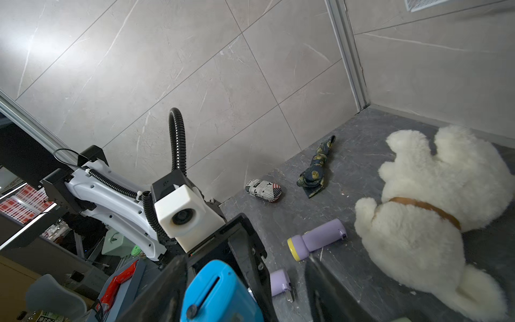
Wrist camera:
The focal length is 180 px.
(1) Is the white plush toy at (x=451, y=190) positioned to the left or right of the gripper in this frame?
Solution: Right.
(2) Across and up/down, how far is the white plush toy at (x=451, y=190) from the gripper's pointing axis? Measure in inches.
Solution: 11.2 inches to the right, then 2.4 inches down.
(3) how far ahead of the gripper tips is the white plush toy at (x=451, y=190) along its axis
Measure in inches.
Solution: 5.9 inches.
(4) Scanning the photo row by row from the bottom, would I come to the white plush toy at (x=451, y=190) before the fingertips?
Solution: No.
